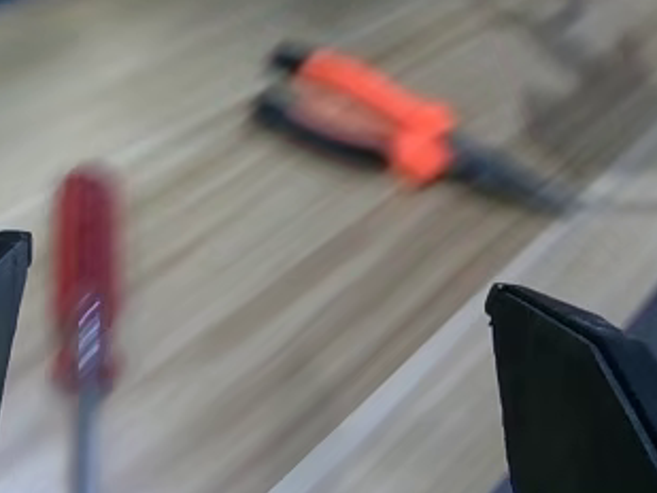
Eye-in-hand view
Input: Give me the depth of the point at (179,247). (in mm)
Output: 317
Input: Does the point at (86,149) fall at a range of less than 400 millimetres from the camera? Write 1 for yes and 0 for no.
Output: 1
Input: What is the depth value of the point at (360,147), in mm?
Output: 371
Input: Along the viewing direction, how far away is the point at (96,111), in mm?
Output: 349
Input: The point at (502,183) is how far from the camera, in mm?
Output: 382
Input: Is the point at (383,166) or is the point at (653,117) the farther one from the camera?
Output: point at (653,117)
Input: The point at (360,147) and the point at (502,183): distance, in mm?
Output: 65
